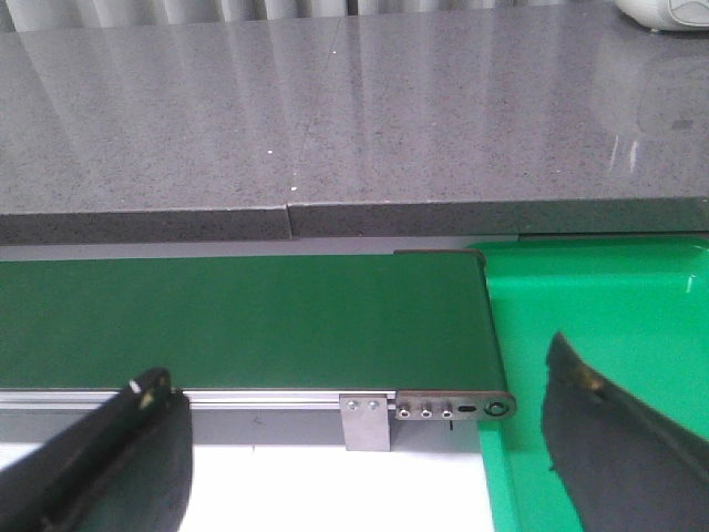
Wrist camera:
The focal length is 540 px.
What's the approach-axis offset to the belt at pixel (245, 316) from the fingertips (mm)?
~298mm

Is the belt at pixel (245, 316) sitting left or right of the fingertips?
left

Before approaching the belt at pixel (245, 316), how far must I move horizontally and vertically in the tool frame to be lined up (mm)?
left 91mm, down 132mm

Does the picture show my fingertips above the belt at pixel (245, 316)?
no

